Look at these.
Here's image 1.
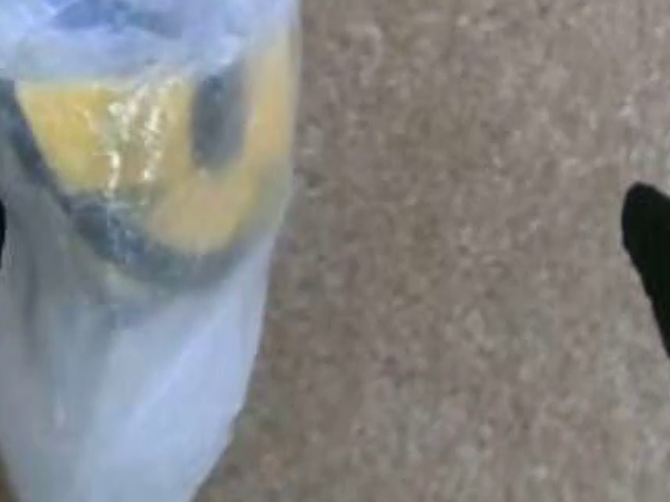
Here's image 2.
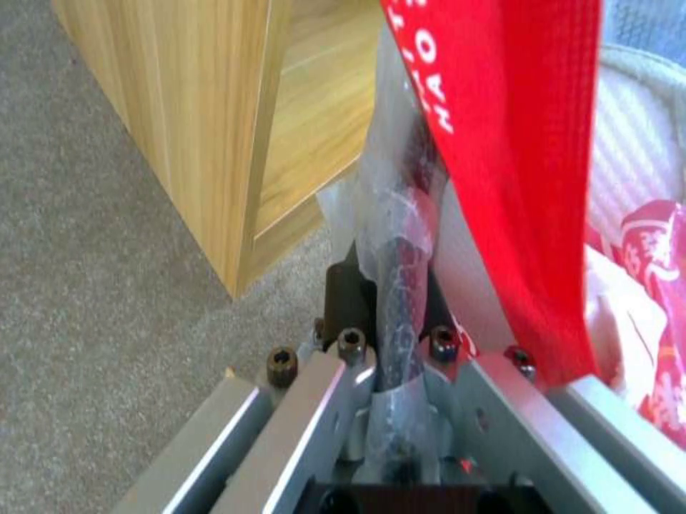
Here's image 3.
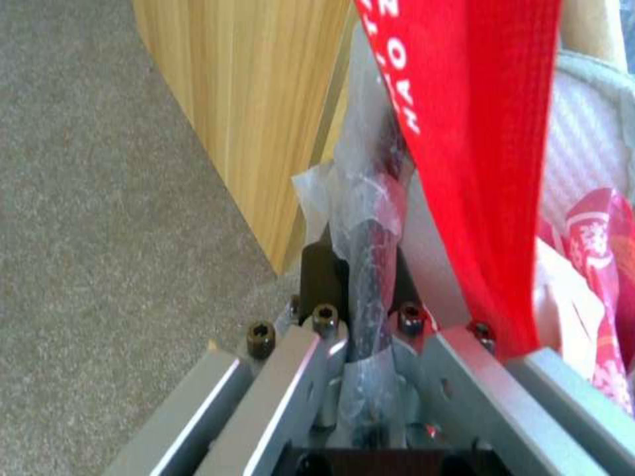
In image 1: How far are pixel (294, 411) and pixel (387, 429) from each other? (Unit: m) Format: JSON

{"value_m": 0.021}

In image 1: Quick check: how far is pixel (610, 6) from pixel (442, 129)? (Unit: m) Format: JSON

{"value_m": 0.056}

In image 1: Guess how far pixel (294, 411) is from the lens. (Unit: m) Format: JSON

{"value_m": 0.158}

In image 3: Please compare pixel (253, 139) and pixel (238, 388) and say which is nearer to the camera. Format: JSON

{"value": "pixel (238, 388)"}

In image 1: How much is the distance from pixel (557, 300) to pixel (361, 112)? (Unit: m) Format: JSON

{"value_m": 0.057}

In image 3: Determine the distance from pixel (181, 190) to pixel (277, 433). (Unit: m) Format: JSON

{"value_m": 0.401}

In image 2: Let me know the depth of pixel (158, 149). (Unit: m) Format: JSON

{"value_m": 0.372}

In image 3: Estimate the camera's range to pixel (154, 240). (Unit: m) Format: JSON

{"value_m": 0.385}

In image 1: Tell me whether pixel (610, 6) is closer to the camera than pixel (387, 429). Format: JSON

{"value": false}

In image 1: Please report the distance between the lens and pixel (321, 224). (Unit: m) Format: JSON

{"value_m": 0.165}

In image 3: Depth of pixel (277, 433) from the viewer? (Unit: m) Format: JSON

{"value_m": 0.067}

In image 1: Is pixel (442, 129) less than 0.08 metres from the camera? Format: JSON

{"value": false}

